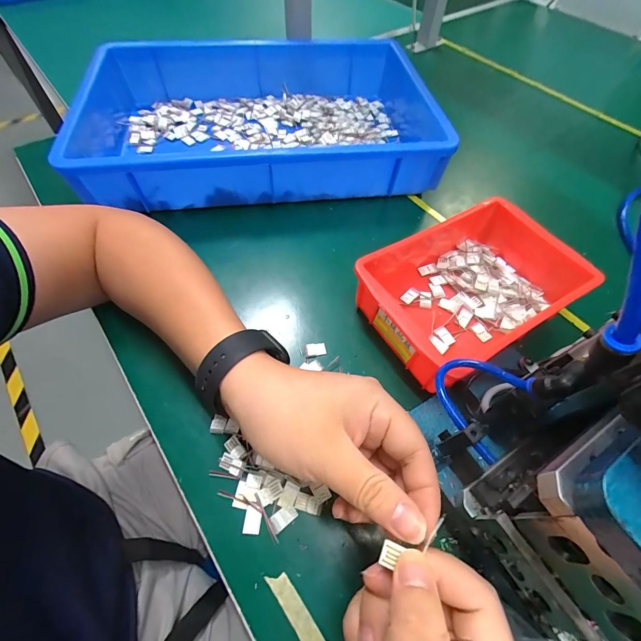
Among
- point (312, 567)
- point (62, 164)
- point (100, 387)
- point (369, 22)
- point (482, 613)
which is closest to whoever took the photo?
point (482, 613)

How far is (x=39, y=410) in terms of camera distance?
1.046 m

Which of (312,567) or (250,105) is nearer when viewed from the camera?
(312,567)

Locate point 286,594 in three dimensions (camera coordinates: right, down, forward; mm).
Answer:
(-23, 184, 221)

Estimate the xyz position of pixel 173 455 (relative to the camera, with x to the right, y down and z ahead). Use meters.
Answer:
(-0.118, 0.109, 0.264)

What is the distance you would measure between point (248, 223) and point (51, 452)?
15.89 inches

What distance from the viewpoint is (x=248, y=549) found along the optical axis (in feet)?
0.759

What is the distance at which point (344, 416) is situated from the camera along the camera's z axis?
188 millimetres

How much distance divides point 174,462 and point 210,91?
58.7 cm

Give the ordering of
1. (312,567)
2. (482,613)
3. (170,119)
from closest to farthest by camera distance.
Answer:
(482,613) → (312,567) → (170,119)

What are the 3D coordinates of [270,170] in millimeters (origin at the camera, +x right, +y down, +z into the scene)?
(-55, -164, 357)

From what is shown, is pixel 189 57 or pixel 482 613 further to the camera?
pixel 189 57

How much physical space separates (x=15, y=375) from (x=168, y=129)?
103.5 cm

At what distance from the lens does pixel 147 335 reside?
0.314 m

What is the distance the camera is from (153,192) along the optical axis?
364 mm

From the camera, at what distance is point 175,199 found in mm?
381

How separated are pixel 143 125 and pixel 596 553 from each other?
60.8 cm

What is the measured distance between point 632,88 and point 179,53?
1129 mm

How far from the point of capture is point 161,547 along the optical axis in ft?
1.264

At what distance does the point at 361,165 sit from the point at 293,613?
40.7 cm

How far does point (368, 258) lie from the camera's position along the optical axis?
30.2 centimetres

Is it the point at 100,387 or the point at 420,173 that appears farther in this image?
the point at 100,387

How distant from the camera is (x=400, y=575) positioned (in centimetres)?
15.5
